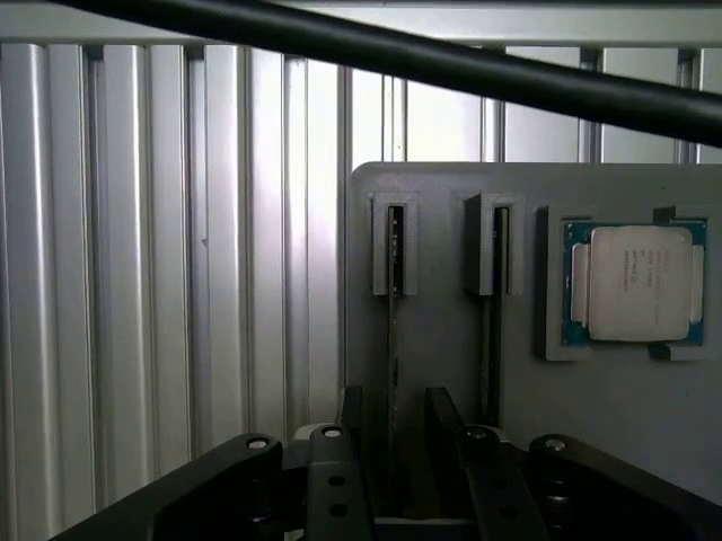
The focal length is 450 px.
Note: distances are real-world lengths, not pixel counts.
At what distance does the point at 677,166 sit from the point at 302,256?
152 mm

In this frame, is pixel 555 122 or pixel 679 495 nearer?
pixel 679 495

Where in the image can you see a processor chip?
[634,283]

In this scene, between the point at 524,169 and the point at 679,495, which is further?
the point at 524,169

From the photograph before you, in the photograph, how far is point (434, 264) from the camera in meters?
0.172

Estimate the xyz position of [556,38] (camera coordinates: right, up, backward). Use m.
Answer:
(0.079, 0.095, -0.176)

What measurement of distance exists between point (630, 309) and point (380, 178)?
0.103 m

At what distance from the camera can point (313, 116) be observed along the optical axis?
17.7 centimetres

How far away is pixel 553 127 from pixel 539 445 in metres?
0.128

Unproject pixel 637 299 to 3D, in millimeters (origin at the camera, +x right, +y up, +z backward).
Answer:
(101, -9, -159)

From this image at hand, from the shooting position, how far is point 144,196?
0.587 ft

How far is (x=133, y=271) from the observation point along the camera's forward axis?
18.0 cm

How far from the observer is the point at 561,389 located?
17.4cm

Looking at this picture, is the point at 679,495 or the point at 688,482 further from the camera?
the point at 688,482

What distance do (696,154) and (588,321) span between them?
0.285 feet

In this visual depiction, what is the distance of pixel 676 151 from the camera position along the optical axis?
178 mm

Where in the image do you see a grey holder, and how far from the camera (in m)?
[440, 351], 0.173 m

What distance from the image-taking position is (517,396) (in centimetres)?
17.5

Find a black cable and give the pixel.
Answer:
[451,62]

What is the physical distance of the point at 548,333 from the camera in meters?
0.163

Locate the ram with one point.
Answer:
[394, 306]
